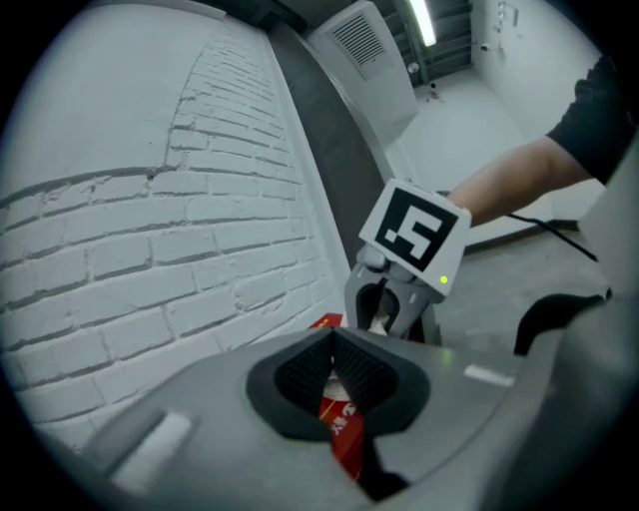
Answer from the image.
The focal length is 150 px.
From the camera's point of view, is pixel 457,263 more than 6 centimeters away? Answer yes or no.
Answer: yes
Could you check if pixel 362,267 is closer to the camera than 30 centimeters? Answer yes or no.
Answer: yes
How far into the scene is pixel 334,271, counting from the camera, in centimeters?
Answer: 49.4 centimeters
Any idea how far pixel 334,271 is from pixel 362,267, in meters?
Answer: 0.324 meters
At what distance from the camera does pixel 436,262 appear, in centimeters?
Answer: 9.4 centimeters
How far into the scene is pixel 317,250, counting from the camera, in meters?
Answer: 0.468 meters
